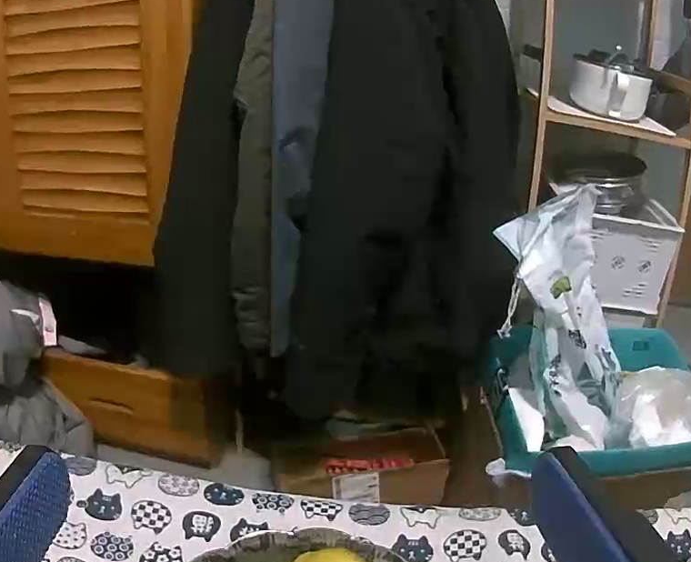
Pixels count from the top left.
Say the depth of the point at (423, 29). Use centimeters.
The distance between the lens and the point at (423, 29) is 61.7 centimeters.
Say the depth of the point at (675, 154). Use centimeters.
The distance between the lens and the point at (675, 154) is 108.7 centimeters.
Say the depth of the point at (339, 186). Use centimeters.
The distance between the lens and the point at (339, 186) is 62.6 centimeters.
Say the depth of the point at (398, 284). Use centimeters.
The distance between the lens and the point at (398, 284) is 78.4 centimeters.
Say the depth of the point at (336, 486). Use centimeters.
The distance between the lens and the point at (336, 486) is 83.5 centimeters.
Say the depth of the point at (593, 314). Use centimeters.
The distance between the lens and the point at (593, 314) is 79.8 centimeters.
